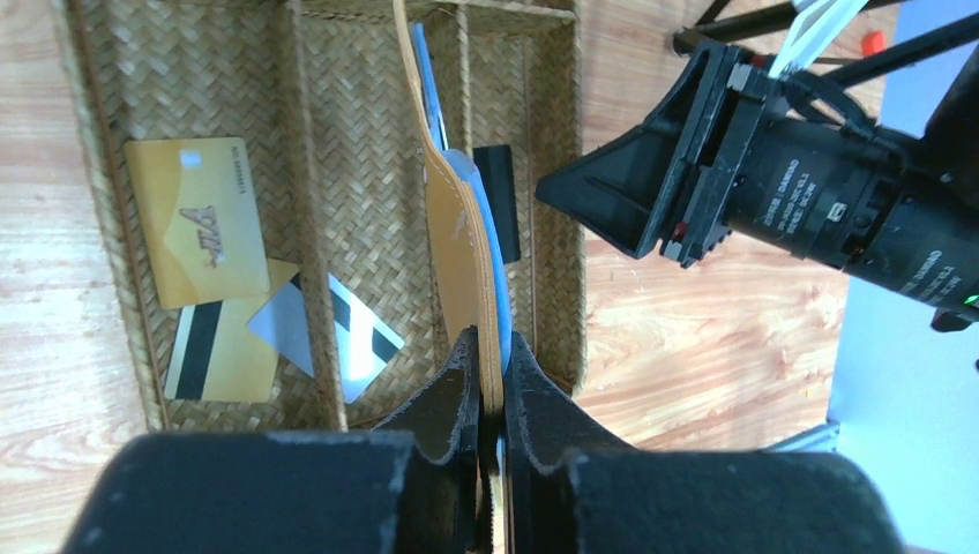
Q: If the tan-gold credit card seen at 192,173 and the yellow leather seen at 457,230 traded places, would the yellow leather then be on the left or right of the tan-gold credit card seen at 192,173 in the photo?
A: left
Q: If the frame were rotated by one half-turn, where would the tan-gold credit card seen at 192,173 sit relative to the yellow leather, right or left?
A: right
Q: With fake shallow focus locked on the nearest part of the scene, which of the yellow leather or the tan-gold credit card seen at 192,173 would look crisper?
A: the yellow leather
